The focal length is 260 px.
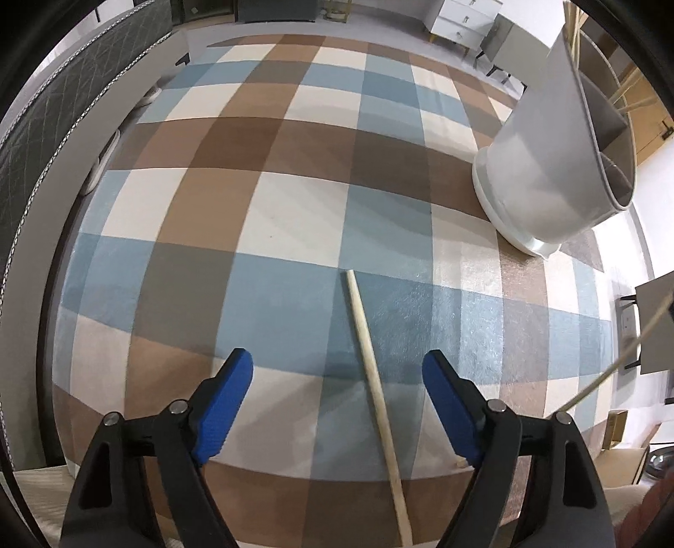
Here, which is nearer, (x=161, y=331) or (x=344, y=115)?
(x=161, y=331)

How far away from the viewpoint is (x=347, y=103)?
7.85 inches

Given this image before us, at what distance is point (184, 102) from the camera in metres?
0.181

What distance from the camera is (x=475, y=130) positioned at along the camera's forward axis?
219 millimetres

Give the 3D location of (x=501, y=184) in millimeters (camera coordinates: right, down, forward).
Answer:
(120, -75, 151)

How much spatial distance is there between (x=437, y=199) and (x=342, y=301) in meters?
0.109

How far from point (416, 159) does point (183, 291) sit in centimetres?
20.0

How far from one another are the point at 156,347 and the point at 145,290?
1.49 inches

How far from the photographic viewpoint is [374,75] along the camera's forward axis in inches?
8.77

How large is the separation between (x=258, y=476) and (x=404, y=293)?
0.143 meters

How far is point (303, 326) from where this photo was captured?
0.471 ft

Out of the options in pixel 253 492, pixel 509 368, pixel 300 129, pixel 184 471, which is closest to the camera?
pixel 184 471

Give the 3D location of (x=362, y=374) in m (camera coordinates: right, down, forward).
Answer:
(0.014, 0.049, 0.141)

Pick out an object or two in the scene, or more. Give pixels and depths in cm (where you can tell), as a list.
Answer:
- holder (548, 169)
- grey quilted sofa (63, 106)
- pale wooden chopstick (373, 380): 13.7 cm
- checked tablecloth (295, 211): 16.1 cm

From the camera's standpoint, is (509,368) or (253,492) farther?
(509,368)

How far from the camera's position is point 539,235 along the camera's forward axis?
14.9cm

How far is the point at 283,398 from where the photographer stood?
5.19 inches

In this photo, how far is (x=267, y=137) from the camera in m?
0.176
